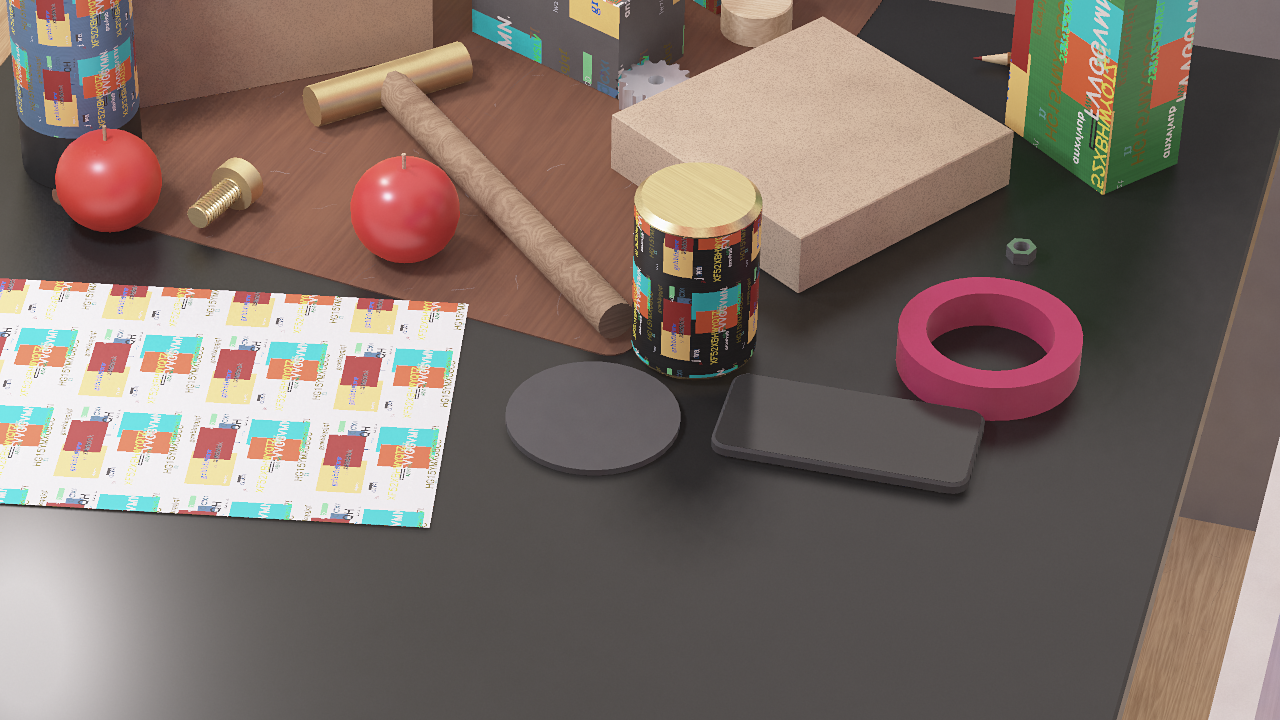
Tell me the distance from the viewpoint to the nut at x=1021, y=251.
The nut at x=1021, y=251 sits about 2.27 metres away.
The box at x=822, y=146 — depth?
Roughly 2.29 metres from the viewpoint.
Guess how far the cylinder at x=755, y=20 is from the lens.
I'd say 2.45 metres.
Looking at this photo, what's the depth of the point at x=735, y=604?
The depth is 2.02 metres.
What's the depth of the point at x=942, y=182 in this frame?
2.29 metres from the camera.
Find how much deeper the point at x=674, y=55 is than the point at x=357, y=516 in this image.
That's about 0.37 metres.
